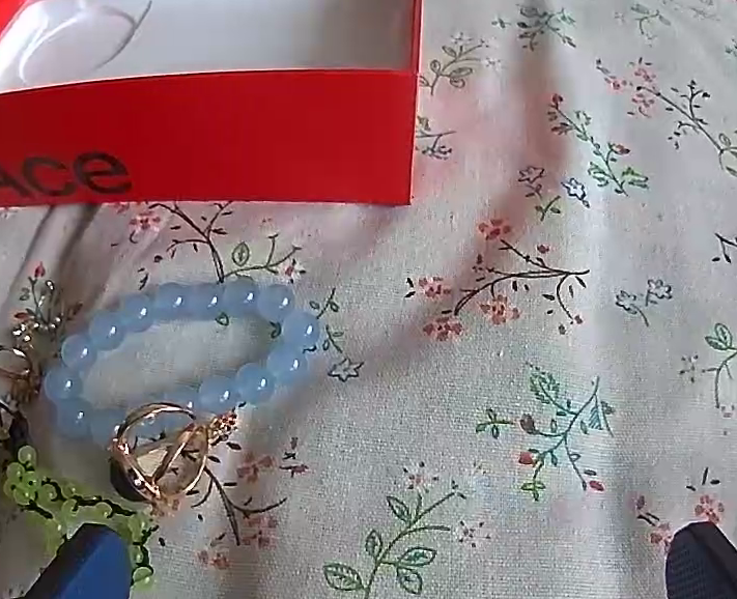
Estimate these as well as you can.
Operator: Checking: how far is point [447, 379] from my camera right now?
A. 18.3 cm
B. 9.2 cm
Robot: A. 18.3 cm
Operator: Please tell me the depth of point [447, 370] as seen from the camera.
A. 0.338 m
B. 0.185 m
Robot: B. 0.185 m
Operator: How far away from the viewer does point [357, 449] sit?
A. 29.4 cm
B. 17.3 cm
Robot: B. 17.3 cm
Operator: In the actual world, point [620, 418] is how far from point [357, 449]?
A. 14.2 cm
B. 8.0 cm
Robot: B. 8.0 cm
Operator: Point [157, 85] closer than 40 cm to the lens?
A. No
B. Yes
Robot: B. Yes
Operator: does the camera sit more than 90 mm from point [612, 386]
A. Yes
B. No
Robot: A. Yes
